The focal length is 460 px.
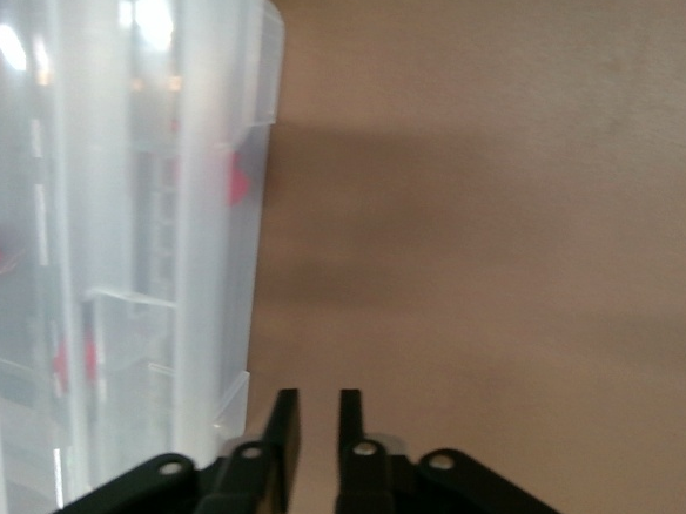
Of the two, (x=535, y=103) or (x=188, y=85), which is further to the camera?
(x=535, y=103)

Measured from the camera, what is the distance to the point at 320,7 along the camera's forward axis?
264 mm

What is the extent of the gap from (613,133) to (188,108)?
0.220 m

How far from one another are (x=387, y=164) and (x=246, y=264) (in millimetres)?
114

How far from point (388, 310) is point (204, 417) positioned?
0.141m

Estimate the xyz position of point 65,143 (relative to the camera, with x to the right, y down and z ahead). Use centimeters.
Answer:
(-15.3, -6.3, 24.9)

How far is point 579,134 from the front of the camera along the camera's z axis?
0.249 m

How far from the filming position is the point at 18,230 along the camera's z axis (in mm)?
280

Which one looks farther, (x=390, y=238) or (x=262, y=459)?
(x=390, y=238)

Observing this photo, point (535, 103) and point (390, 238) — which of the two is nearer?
point (535, 103)

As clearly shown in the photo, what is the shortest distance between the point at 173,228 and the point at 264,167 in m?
0.076

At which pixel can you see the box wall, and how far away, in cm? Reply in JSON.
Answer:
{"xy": [216, 201], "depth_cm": 18.5}

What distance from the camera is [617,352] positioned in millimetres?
276

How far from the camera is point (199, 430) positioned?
20.4 cm

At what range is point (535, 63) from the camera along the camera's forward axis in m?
0.245

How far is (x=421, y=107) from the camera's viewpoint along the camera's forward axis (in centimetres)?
26.6

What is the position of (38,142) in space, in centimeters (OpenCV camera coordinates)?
(-18.1, -6.8, 26.8)

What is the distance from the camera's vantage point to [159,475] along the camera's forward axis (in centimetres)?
10.7
